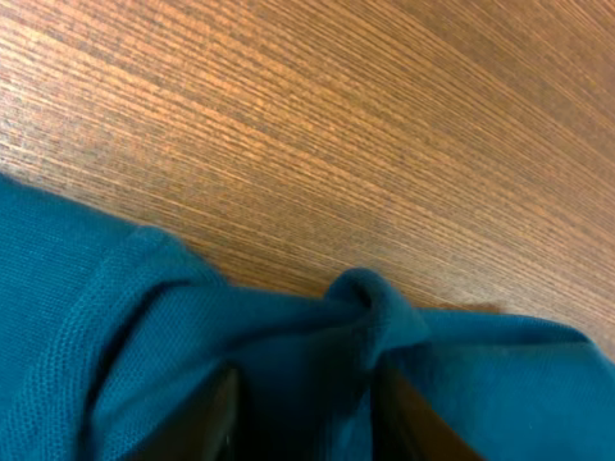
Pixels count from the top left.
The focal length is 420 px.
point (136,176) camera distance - 5.1 inches
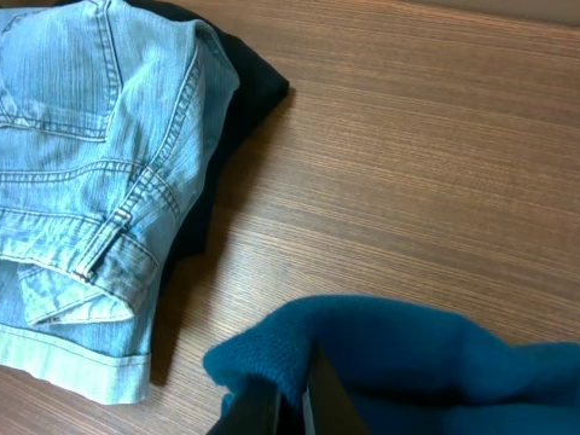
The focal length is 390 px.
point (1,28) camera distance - 12.7 inches
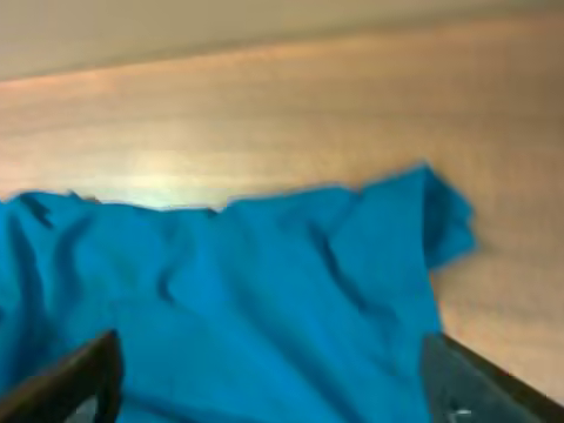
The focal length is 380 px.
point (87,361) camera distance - 3.0 inches
